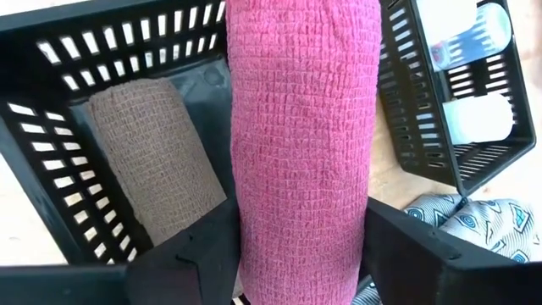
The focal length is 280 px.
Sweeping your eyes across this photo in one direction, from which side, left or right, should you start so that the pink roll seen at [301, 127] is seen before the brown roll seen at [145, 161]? right
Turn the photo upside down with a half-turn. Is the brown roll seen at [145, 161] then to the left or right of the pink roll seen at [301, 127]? right
